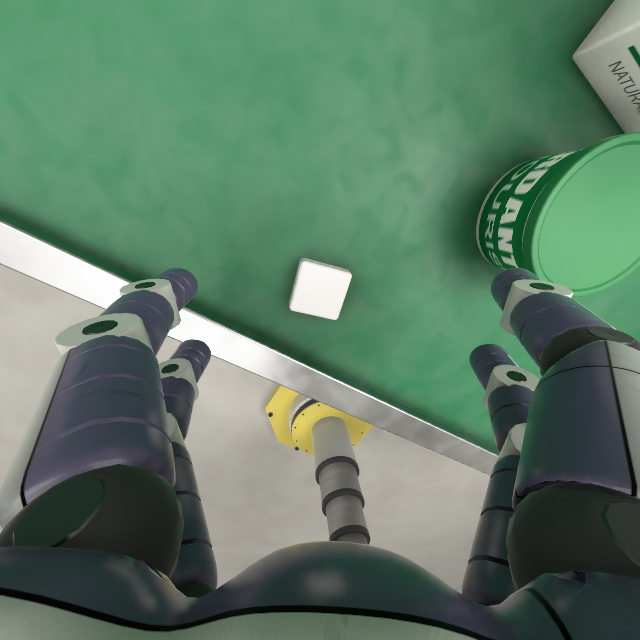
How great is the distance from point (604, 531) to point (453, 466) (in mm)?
2065

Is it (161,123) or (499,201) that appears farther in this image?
(499,201)

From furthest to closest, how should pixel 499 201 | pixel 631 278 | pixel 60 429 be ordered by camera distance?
pixel 631 278
pixel 499 201
pixel 60 429

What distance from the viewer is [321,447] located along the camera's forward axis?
3.560ft

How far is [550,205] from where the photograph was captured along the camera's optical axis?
18.8 cm

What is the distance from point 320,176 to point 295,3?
4.22 inches

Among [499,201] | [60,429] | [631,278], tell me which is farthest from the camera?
[631,278]

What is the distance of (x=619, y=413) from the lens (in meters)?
0.06

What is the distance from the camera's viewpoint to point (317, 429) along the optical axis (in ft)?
3.86

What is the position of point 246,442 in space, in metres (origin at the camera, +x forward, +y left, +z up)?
(1.434, 0.392, -0.654)

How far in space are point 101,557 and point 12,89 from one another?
305 millimetres

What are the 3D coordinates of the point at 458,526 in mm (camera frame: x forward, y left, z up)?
(2013, -1037, -1546)

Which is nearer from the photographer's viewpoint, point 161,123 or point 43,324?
point 161,123

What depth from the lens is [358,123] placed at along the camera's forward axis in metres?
0.22

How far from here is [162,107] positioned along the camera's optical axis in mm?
200

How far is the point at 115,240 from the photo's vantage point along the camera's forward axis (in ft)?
0.77

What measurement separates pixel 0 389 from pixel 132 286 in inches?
64.66

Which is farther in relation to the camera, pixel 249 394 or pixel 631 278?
pixel 249 394

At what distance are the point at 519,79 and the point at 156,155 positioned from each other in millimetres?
299

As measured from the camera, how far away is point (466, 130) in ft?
0.75

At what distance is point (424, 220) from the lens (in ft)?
0.84

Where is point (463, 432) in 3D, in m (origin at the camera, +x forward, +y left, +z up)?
(0.384, -0.205, -0.161)

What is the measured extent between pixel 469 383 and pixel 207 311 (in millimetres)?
327
